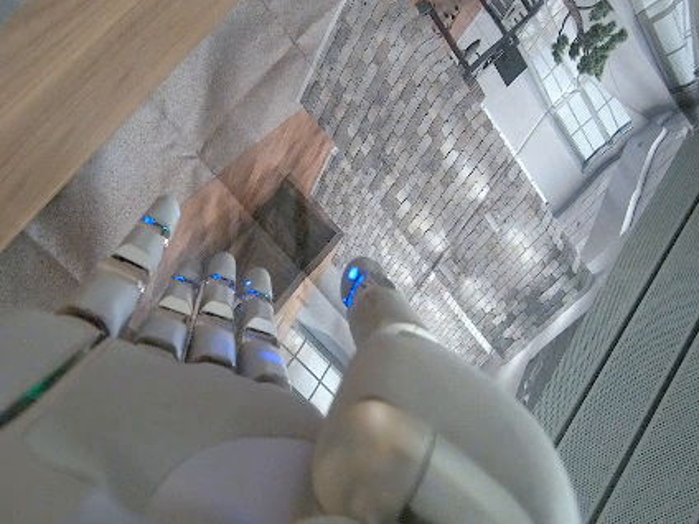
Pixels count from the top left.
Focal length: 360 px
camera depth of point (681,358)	141.2 centimeters
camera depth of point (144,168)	44.5 centimeters
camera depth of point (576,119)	85.9 centimeters
